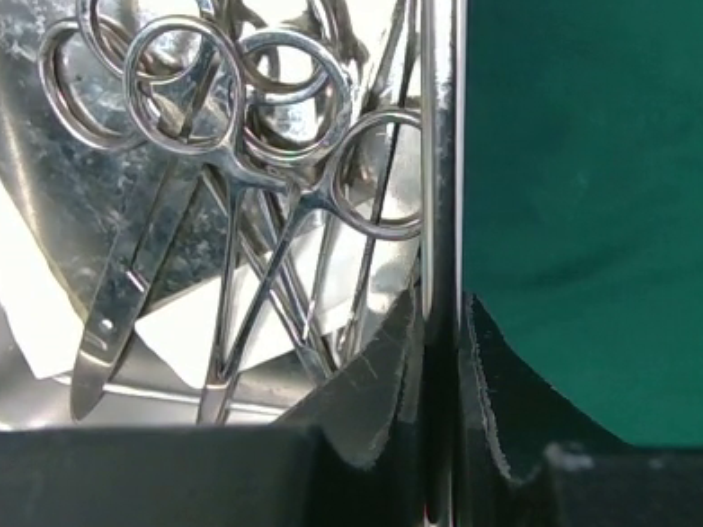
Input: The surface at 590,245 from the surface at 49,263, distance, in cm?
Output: They're about 16.8 cm apart.
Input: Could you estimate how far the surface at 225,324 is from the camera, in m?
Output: That's 0.165 m.
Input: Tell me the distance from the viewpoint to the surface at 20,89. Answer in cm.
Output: Depth: 16.0 cm.
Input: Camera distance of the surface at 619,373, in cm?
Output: It's 26.4 cm away.
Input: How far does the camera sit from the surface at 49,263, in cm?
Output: Approximately 17.9 cm.
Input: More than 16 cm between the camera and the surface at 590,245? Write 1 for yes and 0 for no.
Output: 1
